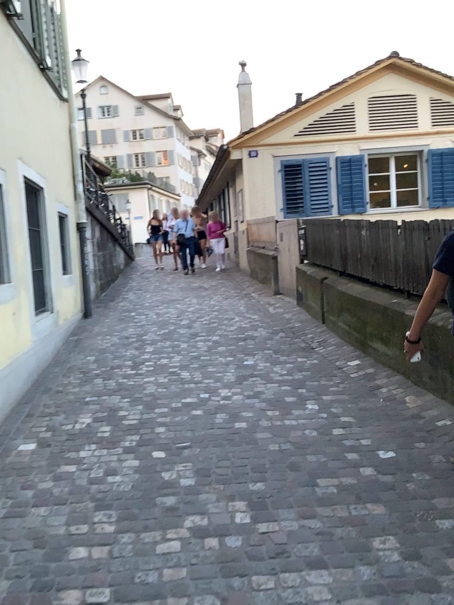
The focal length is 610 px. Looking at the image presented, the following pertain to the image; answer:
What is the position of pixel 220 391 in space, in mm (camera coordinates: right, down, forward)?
(-53, 698, 4829)

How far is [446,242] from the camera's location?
2862 mm

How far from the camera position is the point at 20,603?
223 centimetres

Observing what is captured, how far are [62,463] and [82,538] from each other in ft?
2.80

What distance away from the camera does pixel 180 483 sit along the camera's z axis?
318 cm

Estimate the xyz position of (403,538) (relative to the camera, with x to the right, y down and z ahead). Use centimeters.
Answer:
(75, 99, 264)

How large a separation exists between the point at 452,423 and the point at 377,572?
5.49 ft

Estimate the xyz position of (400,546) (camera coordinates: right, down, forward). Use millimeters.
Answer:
(716, 1004, 2577)

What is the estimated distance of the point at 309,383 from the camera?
499 centimetres

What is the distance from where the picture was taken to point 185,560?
2.49m

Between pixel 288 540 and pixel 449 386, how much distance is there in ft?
6.73

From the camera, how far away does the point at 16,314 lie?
4801 mm

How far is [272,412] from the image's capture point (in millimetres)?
4291

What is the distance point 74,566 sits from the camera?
247 cm

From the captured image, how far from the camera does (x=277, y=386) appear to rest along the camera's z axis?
4941mm

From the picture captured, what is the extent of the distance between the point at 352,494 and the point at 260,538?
596 millimetres
